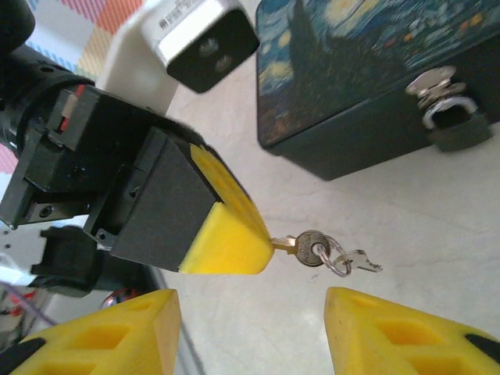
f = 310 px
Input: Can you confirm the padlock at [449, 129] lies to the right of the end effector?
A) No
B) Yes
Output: B)
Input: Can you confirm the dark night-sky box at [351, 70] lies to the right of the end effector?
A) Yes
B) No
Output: A)
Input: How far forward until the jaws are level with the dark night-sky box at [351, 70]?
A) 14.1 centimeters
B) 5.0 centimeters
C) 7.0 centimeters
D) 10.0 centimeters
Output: A)
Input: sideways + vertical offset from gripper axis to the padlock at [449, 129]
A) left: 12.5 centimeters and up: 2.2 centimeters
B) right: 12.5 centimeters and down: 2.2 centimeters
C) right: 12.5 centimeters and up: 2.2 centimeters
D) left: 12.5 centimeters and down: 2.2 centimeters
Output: C)
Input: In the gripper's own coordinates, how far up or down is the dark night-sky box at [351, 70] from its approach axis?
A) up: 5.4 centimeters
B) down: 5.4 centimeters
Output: A)
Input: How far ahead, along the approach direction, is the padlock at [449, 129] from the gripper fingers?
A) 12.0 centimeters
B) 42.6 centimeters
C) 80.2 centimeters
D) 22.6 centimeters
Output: A)
